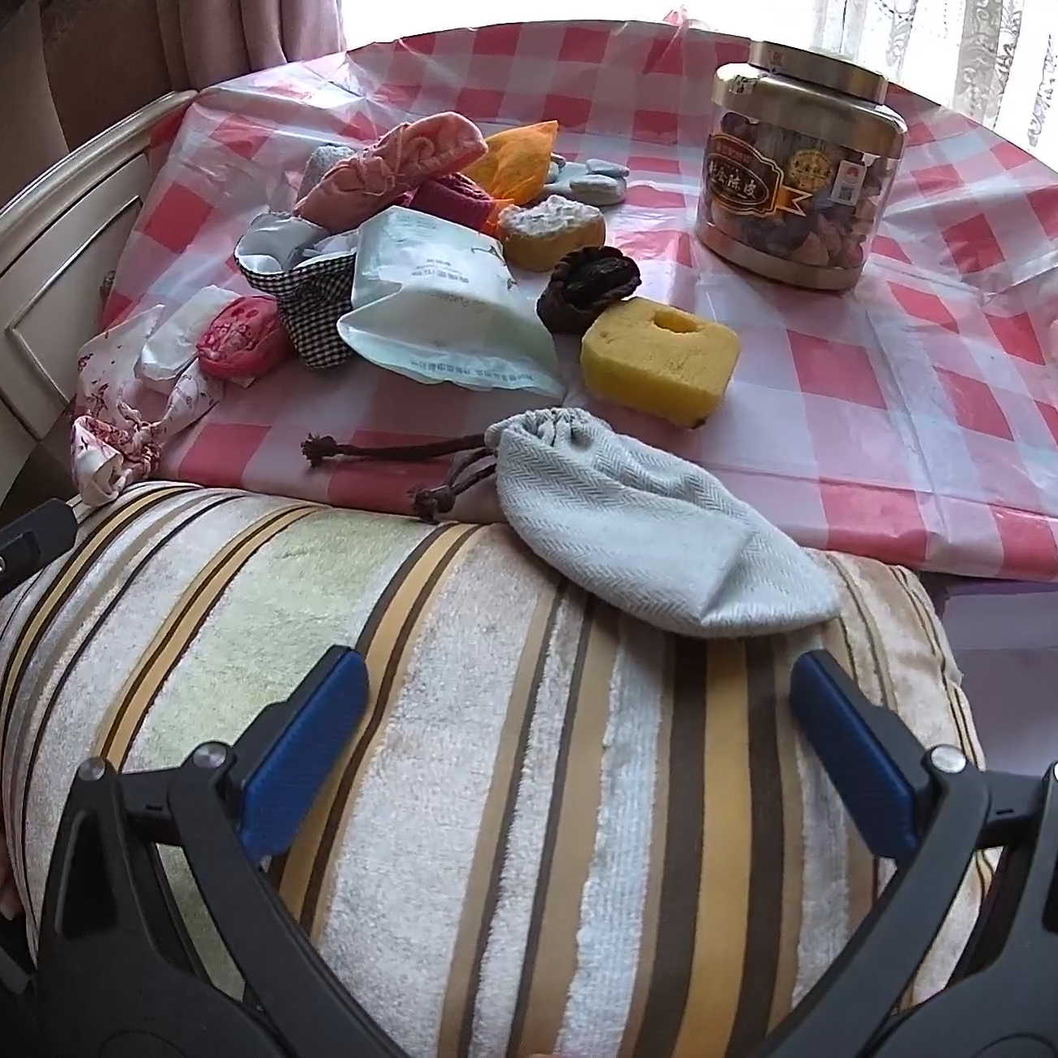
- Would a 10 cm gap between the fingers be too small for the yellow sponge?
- no
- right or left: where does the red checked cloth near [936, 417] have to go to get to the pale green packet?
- left
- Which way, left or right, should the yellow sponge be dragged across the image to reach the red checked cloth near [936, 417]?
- right
